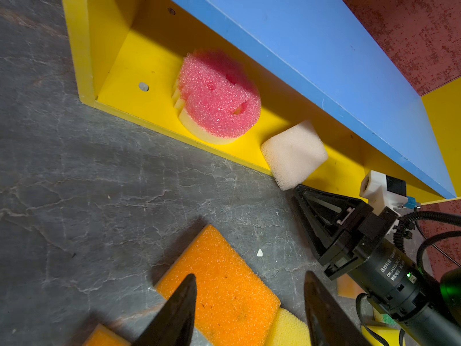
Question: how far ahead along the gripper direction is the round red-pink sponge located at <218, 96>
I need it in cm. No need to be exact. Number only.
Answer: 16

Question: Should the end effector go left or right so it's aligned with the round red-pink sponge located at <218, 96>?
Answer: left

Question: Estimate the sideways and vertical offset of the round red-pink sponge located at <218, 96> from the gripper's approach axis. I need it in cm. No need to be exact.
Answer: 3 left / 6 up

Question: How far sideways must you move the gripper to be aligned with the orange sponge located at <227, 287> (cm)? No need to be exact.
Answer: 2 left

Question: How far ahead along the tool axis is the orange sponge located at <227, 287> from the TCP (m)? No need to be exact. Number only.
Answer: 0.06

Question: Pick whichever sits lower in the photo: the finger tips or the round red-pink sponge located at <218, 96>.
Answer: the finger tips

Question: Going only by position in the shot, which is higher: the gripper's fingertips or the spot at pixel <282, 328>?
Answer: the gripper's fingertips

